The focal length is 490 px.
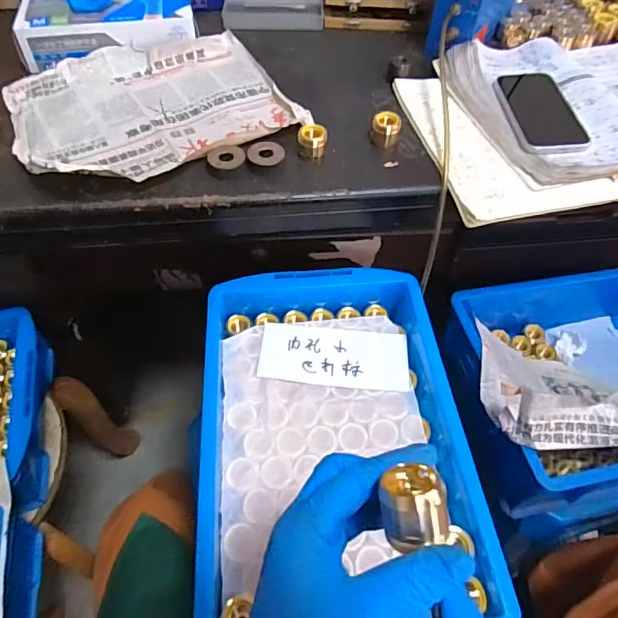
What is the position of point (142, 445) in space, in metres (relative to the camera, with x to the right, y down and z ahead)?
(-0.385, 0.307, 1.173)

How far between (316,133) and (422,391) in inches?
11.78

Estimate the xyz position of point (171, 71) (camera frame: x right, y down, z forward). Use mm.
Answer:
(-184, -317, 614)

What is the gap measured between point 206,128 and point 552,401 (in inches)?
19.04

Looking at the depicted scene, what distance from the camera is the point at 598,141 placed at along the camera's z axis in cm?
53.2

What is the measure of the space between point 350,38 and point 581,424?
23.00 inches

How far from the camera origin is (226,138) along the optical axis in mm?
532

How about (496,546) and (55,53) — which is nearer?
(496,546)

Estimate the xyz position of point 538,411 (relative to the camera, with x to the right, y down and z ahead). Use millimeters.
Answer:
(241, 104, 530)

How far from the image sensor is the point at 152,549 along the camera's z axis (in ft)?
1.75

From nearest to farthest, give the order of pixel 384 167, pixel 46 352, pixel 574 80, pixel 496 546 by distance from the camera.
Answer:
1. pixel 496 546
2. pixel 384 167
3. pixel 574 80
4. pixel 46 352

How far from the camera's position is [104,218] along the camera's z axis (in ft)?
1.62

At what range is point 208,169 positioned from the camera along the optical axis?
0.50m

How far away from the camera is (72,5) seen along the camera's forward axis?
0.57 meters

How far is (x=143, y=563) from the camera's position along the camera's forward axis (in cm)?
52.5

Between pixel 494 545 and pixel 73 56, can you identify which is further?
pixel 73 56

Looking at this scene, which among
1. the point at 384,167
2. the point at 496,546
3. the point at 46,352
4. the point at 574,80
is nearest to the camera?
the point at 496,546

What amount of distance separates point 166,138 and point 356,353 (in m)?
0.33

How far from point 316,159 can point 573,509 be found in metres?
0.53

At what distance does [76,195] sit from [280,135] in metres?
0.23

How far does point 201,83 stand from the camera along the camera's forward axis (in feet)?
1.98

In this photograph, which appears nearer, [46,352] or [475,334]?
[475,334]

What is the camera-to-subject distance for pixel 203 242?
25.56 inches
